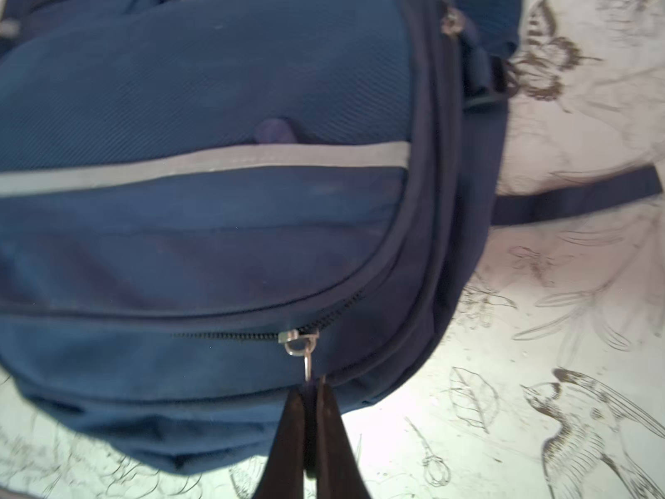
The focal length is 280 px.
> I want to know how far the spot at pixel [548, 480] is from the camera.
approx. 8.9 inches
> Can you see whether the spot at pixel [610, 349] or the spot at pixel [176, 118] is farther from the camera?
the spot at pixel [610, 349]
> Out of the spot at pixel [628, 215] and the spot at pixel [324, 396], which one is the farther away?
the spot at pixel [628, 215]
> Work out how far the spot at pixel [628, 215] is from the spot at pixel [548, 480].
approx. 7.7 inches
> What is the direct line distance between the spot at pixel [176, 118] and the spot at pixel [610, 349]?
approx. 12.6 inches
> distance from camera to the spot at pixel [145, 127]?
approx. 4.5 inches
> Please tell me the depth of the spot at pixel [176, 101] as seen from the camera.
approx. 4.6 inches
